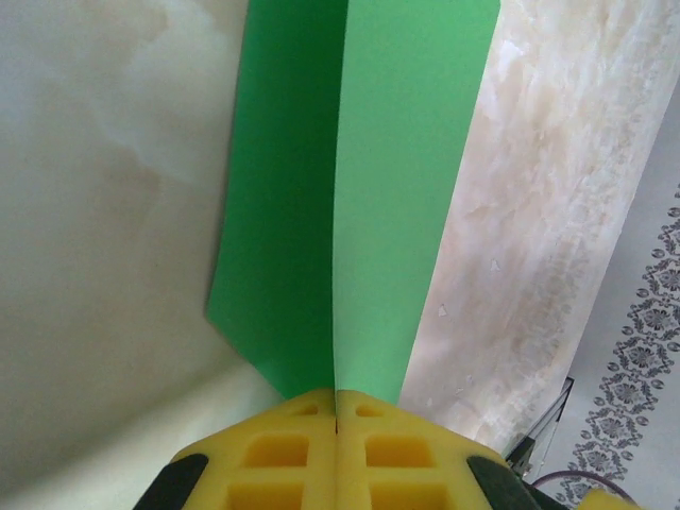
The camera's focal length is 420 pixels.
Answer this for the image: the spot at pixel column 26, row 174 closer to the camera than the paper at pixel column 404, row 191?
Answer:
Yep.
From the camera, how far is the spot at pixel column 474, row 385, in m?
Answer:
About 0.263 m from the camera.
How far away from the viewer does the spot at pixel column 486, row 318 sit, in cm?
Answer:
Somewhere near 23.8 cm.
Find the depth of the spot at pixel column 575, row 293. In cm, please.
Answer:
Roughly 43.4 cm from the viewpoint.
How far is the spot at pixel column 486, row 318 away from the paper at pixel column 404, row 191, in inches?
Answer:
Close to 5.4 in.
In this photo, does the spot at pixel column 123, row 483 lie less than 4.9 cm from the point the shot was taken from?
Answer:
Nope.
